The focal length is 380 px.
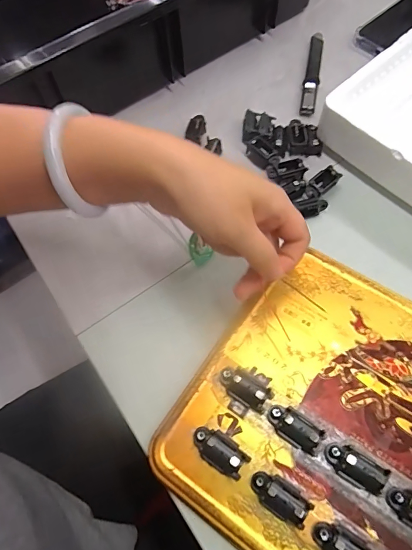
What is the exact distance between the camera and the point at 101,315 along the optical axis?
30.3 centimetres

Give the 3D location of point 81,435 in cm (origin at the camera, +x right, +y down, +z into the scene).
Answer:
(-14.7, 18.8, 46.2)

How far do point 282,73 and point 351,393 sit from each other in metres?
0.34

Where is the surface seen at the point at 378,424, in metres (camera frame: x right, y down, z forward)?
(0.109, 0.094, 0.241)

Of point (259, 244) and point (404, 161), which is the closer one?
point (259, 244)

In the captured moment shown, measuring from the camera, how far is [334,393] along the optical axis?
25.0cm

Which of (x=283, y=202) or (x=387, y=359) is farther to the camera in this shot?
(x=387, y=359)

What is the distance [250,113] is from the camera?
372 millimetres

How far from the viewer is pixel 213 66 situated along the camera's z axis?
419mm

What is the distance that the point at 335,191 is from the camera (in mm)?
339

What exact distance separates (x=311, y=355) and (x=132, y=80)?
1.155 ft

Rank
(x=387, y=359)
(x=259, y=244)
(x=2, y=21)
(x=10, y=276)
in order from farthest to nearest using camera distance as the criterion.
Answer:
(x=10, y=276) → (x=2, y=21) → (x=387, y=359) → (x=259, y=244)

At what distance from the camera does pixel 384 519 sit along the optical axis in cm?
21.9

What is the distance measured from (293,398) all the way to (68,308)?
18.3cm

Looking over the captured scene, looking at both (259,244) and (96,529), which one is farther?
(96,529)

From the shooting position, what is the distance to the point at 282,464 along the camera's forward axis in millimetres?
235

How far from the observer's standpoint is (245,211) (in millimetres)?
215

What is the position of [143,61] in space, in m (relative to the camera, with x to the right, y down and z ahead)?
(-0.066, -0.226, 0.406)

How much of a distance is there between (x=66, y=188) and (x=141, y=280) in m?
0.10

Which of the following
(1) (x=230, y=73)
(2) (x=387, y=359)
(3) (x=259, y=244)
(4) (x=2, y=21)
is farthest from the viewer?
(4) (x=2, y=21)

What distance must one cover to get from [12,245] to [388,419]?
2.976ft

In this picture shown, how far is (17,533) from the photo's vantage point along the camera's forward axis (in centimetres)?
31.8

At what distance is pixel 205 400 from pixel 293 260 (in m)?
0.11
